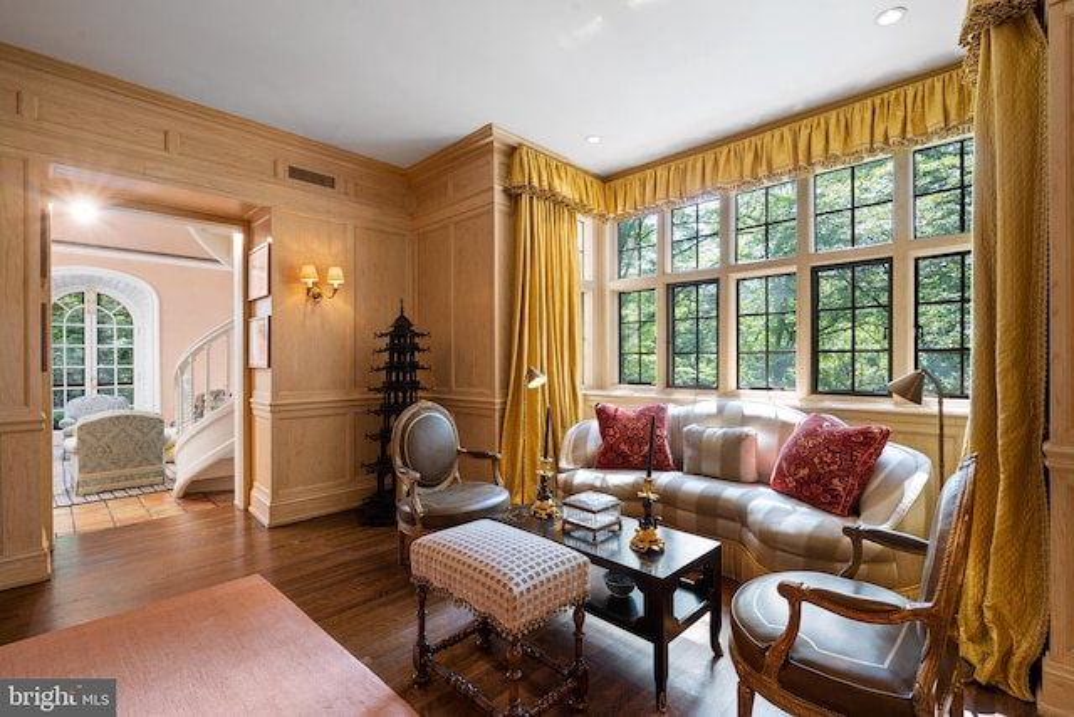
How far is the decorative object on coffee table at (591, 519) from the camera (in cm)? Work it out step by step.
Edge pixels: (561, 516), (621, 516)
Real span ~ 28.4 cm
Span in the image = 621 - 561 = 60 px
Focal length ~ 490 px
Depth = focal length * real span / span in the image = 490 * 28.4 / 60 = 231.9 cm
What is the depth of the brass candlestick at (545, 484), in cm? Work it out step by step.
Edge pixels: (551, 458), (541, 519)
Real span ~ 32.1 cm
Span in the image = sqrt((551 - 541)**2 + (519 - 458)**2) = 62 px
Depth = focal length * real span / span in the image = 490 * 32.1 / 62 = 253.7 cm
